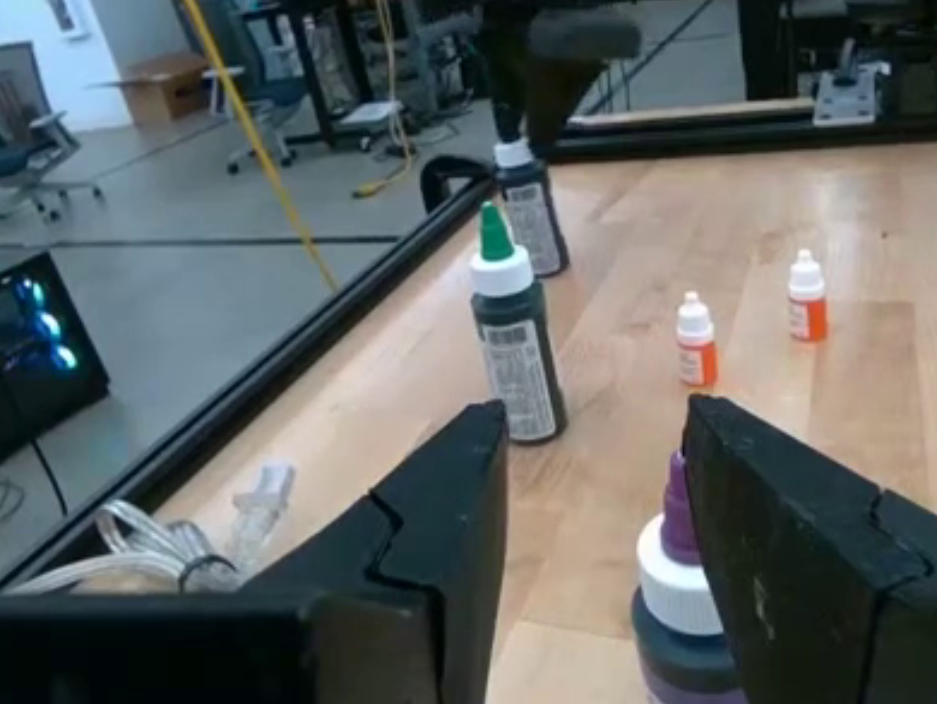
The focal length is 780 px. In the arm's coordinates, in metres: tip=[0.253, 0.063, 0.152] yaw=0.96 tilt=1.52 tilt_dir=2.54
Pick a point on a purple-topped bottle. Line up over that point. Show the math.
Purple-topped bottle: at (673, 589)
Spot straight below the gripper: below the image
Gap right in the image ≈ 0.015 m
Gap up in the image ≈ 0.066 m
Image right, in the arm's axes = (cos(yaw), sin(yaw)) = (cos(0.96), sin(0.96)) = (0.574, 0.819)
Image up, in the arm's axes = (-sin(yaw), cos(yaw)) = (-0.819, 0.574)
Move = gap right · image right + gap up · image up = 0.015 · (0.574, 0.819) + 0.066 · (-0.819, 0.574) = (-0.045, 0.050) m
Goal = tip + move = (0.253, 0.063) + (-0.045, 0.050) = (0.208, 0.113) m
Length of the move = √((-0.045)² + 0.050²) = 0.067 m
Already lined up (within 0.02 m)? 0.067 ≥ 0.02, so no
